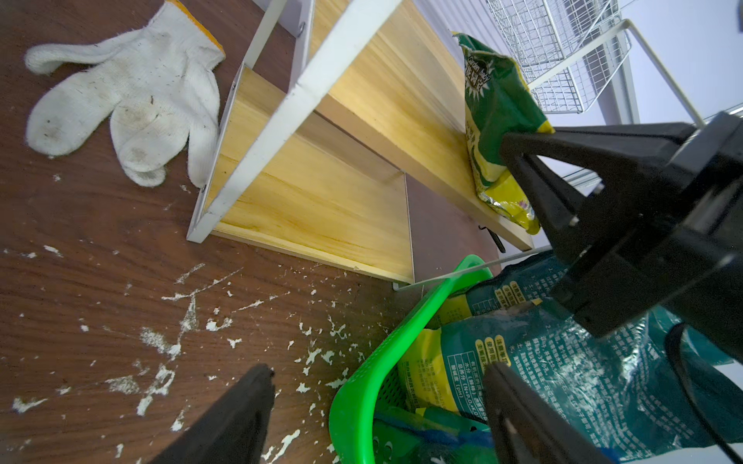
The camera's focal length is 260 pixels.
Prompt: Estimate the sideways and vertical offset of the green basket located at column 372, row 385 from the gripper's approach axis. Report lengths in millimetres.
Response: 2 millimetres to the left, 117 millimetres down

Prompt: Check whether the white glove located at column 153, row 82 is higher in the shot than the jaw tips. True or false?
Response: True

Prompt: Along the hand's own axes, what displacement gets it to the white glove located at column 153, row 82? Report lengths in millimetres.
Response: 206 millimetres to the left, 93 millimetres up, 211 millimetres forward

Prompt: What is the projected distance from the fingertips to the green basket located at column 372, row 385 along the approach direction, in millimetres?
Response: 75 millimetres

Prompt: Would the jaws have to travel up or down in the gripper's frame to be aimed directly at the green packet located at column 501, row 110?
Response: Up

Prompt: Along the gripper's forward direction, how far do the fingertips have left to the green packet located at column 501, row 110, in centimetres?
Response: 10.5 centimetres

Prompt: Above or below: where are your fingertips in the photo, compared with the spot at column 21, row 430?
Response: Above

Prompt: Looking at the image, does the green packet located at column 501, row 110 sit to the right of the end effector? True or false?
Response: True

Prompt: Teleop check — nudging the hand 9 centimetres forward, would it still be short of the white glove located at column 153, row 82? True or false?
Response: True

